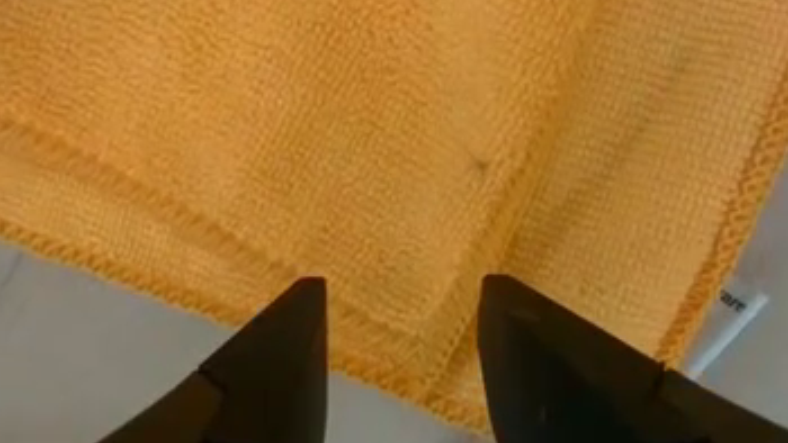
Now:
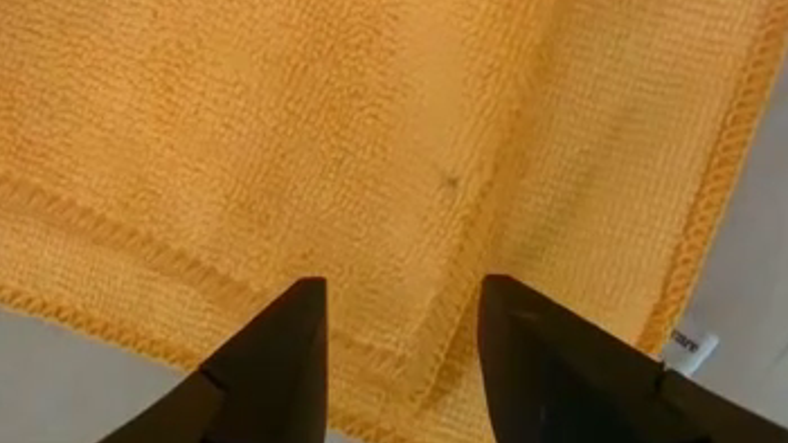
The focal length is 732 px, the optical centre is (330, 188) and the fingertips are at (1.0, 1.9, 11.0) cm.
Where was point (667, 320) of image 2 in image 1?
[718, 277]
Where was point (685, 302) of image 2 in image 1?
[735, 260]
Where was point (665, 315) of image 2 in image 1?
[714, 274]
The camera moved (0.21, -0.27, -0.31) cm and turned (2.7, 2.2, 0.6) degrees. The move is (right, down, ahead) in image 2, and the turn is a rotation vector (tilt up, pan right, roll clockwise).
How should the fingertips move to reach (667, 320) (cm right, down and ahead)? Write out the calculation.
Match in image 1: (718, 277)
Lens distortion: small, but the shift is too small to rely on once the turn is undone
Estimated depth ≈ 13.5 cm
Right of the camera = (x - centre x) · depth / focal length = (667 - 330) · 13.5 / 732 = 6.2 cm
Down from the camera = (y - centre y) · depth / focal length = (320 - 188) · 13.5 / 732 = 2.4 cm
Offset = (right, down, depth) - fingertips = (6.2, 2.4, 13.5) - (1.0, 1.9, 11.0) = (5.2, 0.5, 2.5) cm
Between the fingers? no
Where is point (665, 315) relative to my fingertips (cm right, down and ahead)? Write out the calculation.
Match in image 1: (714, 274)
Lens distortion: small, but the shift is too small to rely on once the turn is undone
Estimated depth ≈ 13.5 cm
Right of the camera = (x - centre x) · depth / focal length = (665 - 330) · 13.5 / 732 = 6.2 cm
Down from the camera = (y - centre y) · depth / focal length = (315 - 188) · 13.5 / 732 = 2.3 cm
Offset = (right, down, depth) - fingertips = (6.2, 2.3, 13.5) - (1.0, 1.9, 11.0) = (5.2, 0.4, 2.5) cm
Between the fingers? no
